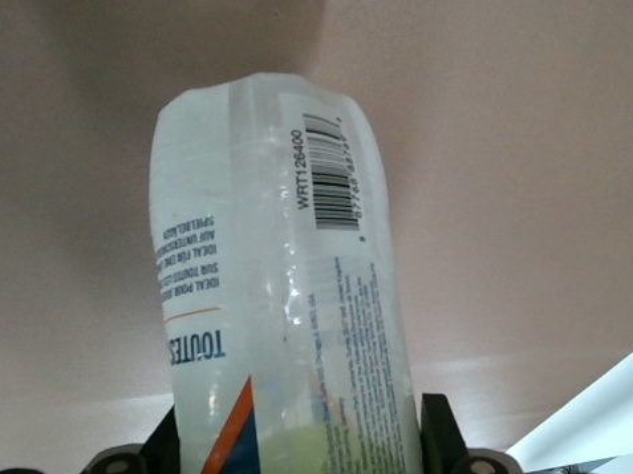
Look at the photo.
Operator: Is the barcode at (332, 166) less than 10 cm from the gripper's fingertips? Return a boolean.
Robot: true
